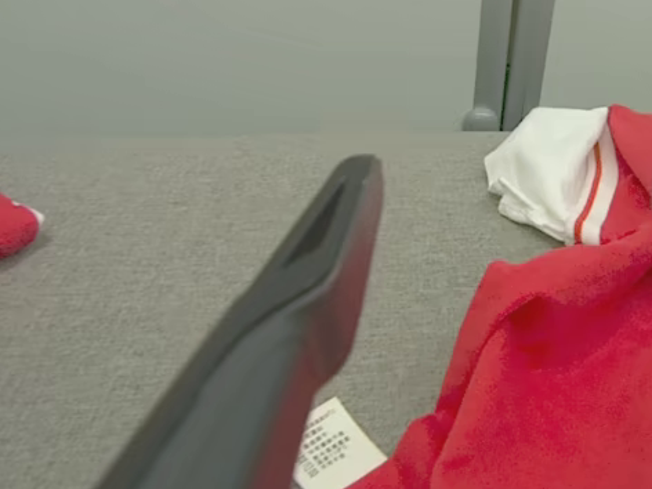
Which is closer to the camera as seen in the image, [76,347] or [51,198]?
[76,347]

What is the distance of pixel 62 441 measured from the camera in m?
0.246

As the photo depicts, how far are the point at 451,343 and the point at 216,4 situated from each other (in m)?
0.498

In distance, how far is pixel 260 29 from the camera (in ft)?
2.191

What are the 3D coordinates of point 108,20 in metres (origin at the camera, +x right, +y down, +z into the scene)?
(-0.201, -0.212, 0.671)

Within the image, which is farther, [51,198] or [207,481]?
[51,198]

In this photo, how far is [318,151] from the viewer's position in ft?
1.311

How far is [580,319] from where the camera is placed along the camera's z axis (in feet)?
0.765

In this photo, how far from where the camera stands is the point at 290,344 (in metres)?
0.080

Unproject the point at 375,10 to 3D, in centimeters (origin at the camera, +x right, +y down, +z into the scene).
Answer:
(4.4, -22.9, 64.8)

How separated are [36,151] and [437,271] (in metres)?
0.240

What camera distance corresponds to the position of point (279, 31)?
666 millimetres

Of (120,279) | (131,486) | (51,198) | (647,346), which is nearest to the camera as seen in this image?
(131,486)

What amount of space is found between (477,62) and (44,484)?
1.844 feet

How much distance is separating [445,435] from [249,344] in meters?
0.156

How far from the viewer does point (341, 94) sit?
2.314 feet

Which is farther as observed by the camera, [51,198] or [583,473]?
[51,198]

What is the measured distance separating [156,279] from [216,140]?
0.447 feet

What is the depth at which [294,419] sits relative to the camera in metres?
0.081

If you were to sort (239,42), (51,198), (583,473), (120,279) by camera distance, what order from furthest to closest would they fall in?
(239,42) > (51,198) > (120,279) > (583,473)

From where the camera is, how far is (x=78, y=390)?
0.860 feet

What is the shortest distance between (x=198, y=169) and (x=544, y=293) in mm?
221

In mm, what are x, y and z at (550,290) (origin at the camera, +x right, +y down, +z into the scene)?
(73, 16, 218)
